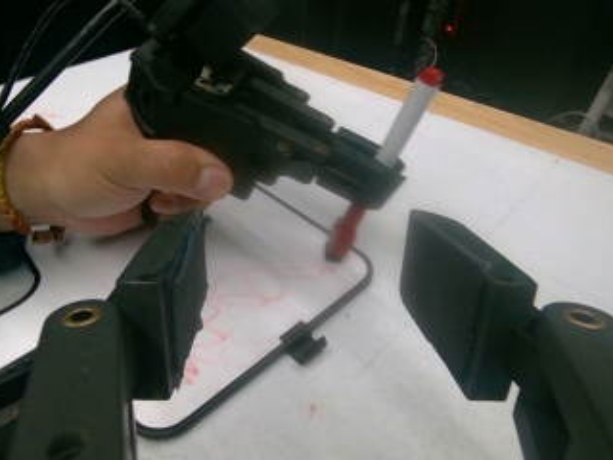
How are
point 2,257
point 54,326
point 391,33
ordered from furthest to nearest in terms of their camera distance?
point 391,33 > point 2,257 > point 54,326

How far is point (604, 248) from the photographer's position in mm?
287

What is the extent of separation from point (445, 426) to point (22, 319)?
0.727ft

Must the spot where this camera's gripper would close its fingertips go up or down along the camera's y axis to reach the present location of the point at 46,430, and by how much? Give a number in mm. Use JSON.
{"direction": "down", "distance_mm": 16}

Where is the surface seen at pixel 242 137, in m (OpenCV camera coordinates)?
(-0.028, -0.041, 0.182)

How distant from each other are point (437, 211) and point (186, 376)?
0.21m

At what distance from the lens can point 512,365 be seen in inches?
3.10

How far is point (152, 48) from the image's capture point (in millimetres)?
179

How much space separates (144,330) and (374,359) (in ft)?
0.54

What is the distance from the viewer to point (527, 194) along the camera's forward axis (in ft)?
1.08

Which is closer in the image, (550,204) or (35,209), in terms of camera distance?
(35,209)

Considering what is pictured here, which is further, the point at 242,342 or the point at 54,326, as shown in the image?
the point at 242,342

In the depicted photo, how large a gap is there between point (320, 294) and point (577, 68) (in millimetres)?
1647

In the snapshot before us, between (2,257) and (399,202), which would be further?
(399,202)

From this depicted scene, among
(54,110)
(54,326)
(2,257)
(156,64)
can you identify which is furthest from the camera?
(54,110)

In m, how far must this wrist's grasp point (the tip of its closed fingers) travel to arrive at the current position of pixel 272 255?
0.15

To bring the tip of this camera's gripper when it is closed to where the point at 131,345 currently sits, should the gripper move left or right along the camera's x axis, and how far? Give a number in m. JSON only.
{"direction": "left", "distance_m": 0.029}

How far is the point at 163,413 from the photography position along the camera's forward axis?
18.1cm

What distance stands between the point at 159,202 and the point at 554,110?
1735 millimetres

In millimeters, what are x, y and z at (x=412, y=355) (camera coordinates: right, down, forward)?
(53, 64, 217)

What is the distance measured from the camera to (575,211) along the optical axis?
316 mm

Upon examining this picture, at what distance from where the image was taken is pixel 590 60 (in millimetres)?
1438

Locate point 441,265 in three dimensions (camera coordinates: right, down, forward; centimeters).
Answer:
(2.9, 0.8, 9.2)

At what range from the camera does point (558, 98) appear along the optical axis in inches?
61.71

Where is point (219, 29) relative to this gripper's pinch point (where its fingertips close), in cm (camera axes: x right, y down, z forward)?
(-3.5, -8.9, 5.5)

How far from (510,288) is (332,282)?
0.17m

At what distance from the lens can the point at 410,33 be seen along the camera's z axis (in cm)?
174.6
